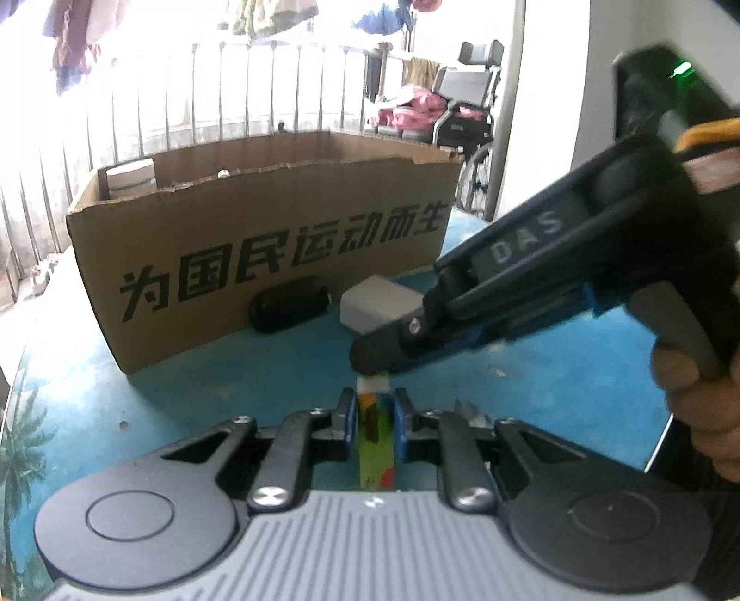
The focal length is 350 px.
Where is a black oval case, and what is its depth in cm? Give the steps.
Pixel: (291, 308)
Endpoints: (281, 283), (296, 325)
Apparent size = sqrt((296 - 281)^2 + (325 - 283)^2) = 45 px
Physical size: about 3.2 cm
Distance from the camera = focal length * physical size / apparent size = 350 * 3.2 / 45 = 24.9 cm
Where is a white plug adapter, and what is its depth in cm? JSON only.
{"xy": [379, 307], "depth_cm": 23.0}
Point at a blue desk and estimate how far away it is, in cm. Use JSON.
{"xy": [184, 397], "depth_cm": 18.5}
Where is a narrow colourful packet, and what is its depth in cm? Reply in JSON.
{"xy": [376, 444], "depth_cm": 14.0}
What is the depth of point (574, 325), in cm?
27.9
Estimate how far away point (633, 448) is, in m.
0.17
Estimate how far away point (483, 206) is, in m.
1.62
